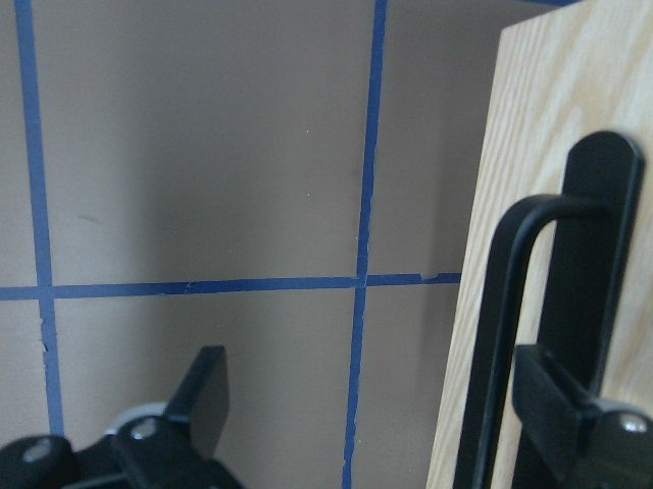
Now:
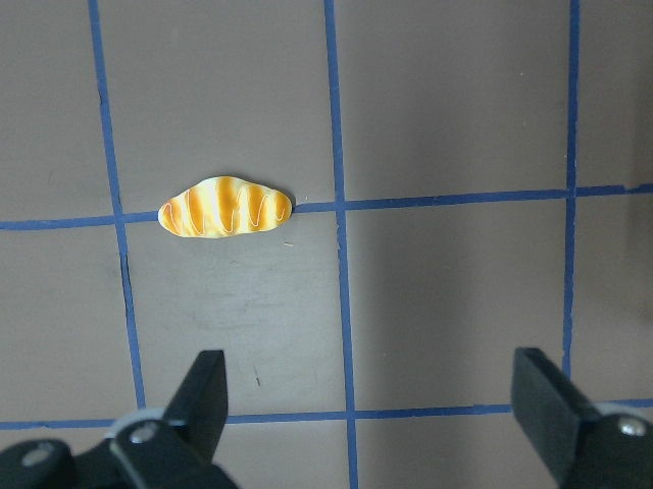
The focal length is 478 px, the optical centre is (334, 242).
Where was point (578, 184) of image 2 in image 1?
[369, 272]
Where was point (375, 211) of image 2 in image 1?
[102, 299]
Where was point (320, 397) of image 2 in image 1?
out of view
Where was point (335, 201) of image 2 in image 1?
[37, 286]
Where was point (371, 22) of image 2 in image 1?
[93, 31]
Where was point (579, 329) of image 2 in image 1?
[363, 434]
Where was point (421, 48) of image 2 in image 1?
[171, 80]
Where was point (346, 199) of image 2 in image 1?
[56, 284]
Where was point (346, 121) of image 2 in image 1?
[53, 172]
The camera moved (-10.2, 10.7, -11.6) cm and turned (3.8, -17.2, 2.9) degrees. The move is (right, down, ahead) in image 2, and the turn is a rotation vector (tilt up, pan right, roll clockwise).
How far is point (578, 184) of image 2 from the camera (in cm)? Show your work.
Match in image 1: (369, 272)
Lens distortion: small
With the camera's turn undone = (369, 272) rotated by (-3.8, 17.2, -2.9) degrees = (524, 302)
Parallax in y = 302 - 184 = 118 px
Pixels from centre = 302 - 242 = 60 px
Depth = (focal length * move down - pixels from centre * move ahead) / parallax = (478 * 10.7 - 60 * (-11.6)) / 118 = (5114.6 - (-696)) / 118 = 5810.6 / 118 = 49.2 cm
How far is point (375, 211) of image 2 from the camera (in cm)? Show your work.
Match in image 1: (102, 299)
Lens distortion: small
With the camera's turn undone = (102, 299) rotated by (-3.8, 17.2, -2.9) degrees = (263, 332)
Parallax in y = 332 - 211 = 121 px
Pixels from centre = 332 - 242 = 90 px
Depth = (focal length * move down - pixels from centre * move ahead) / parallax = (478 * 10.7 - 90 * (-11.6)) / 121 = (5114.6 - (-1044)) / 121 = 6158.6 / 121 = 50.9 cm
